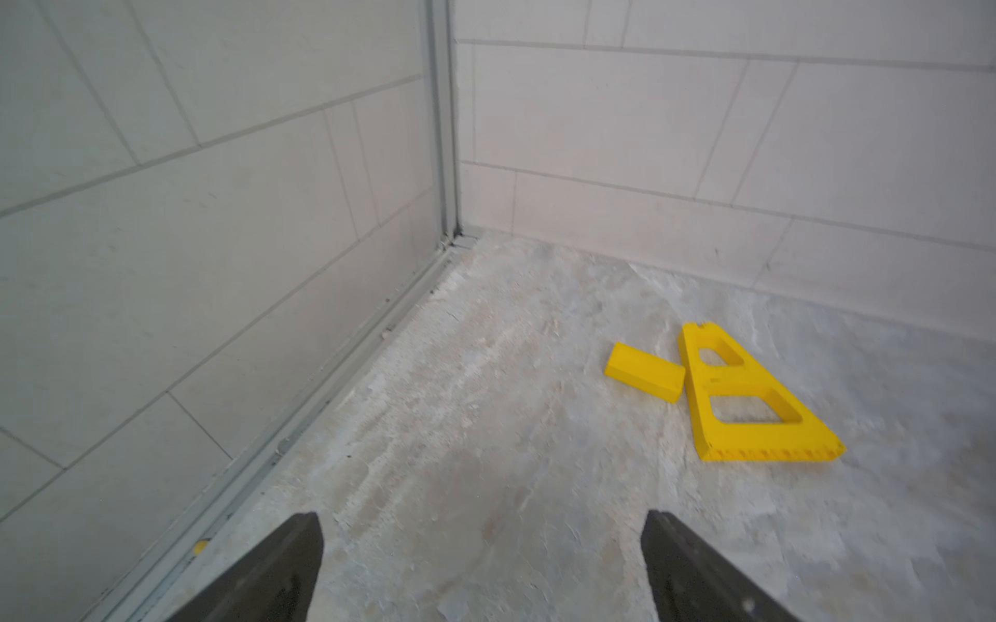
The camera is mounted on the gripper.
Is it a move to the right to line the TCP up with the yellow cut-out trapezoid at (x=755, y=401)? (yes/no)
yes
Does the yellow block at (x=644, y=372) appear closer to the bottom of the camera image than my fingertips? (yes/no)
no
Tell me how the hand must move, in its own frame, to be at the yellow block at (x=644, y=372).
right: 13.2 cm, then down: 7.4 cm, then forward: 17.7 cm
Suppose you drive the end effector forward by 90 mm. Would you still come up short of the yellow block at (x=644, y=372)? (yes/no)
yes
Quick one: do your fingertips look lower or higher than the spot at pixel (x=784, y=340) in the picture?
lower
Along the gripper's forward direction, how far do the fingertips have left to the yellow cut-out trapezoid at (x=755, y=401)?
16.3 cm
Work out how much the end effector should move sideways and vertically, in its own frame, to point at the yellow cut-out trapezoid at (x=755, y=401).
right: 21.9 cm, then down: 9.0 cm
